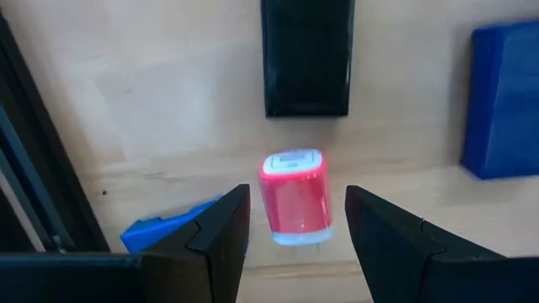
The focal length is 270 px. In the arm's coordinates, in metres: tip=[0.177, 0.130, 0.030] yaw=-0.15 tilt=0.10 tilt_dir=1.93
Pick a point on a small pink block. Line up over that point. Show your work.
Small pink block: pixel (295, 198)
Going straight down, the gripper lands at: (296, 198)
Offset right in the picture ≈ 0.000 m
Offset up in the picture ≈ 0.000 m
Picture right, in the arm's axes = (cos(yaw), sin(yaw)) = (cos(-0.15), sin(-0.15)) = (0.989, -0.149)
Picture up, in the arm's axes = (-sin(yaw), cos(yaw)) = (0.149, 0.989)
Move = offset right · picture right + offset up · picture up = 0.000 · (0.989, -0.149) + 0.000 · (0.149, 0.989) = (0.000, 0.000) m
Target = tip + move = (0.177, 0.130) + (0.000, 0.000) = (0.177, 0.130) m
Length of the move = √(0.000² + 0.000²) = 0.000 m
Lined up before moving (within 0.02 m)? 0.000 < 0.02, so yes
